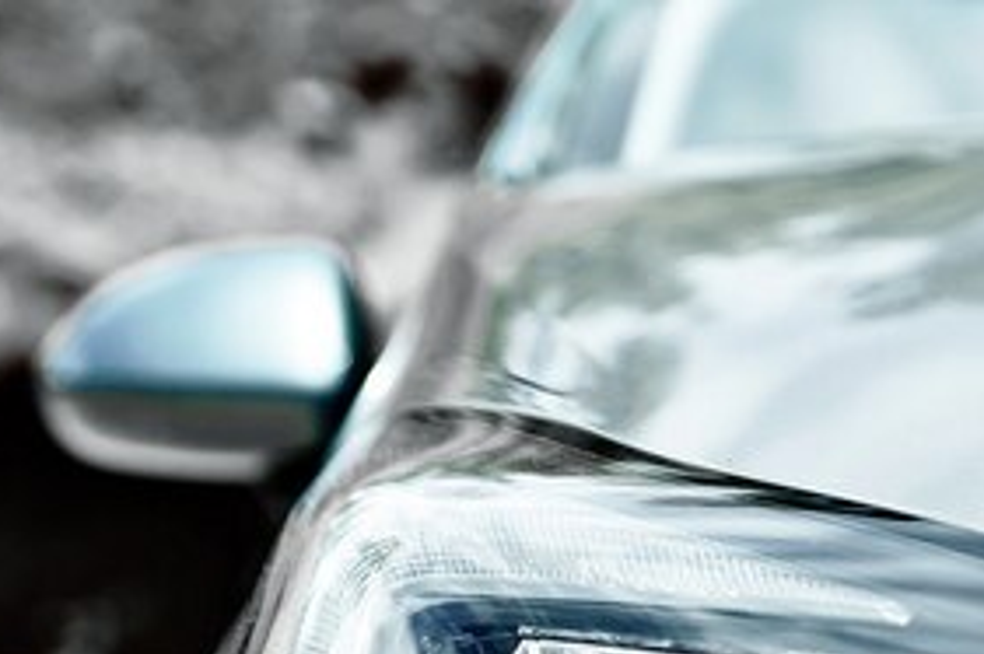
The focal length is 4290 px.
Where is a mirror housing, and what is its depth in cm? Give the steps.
Position in the image: (208, 361)
Edge pixels: (43, 403), (365, 320)
Span in the image = √((365 − 43)² + (403 − 320)²) = 333 px
True span ≈ 19.7 cm
Depth = focal length × true span ÷ span in the image = 4290 × 19.7 ÷ 333 = 253.8 cm
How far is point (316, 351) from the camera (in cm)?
251.0
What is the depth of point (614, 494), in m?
1.693
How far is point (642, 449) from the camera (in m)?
1.753
